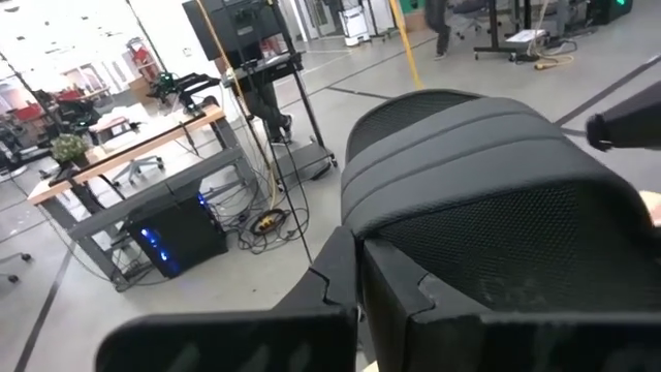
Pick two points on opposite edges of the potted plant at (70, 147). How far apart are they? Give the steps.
True span ≈ 17.1 cm
Edges: (70, 134), (70, 162)
Span in pixels = 162 - 134 = 28 px
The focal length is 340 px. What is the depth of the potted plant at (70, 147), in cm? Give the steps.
Depth = focal length · true span / span in pixels = 340 · 17.1 / 28 = 207.6 cm
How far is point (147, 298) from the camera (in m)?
2.155
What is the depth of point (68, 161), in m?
2.052
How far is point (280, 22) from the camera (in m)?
2.265
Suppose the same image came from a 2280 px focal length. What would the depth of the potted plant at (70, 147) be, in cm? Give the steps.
Depth = focal length · true span / span in pixels = 2280 · 17.1 / 28 = 1392.4 cm
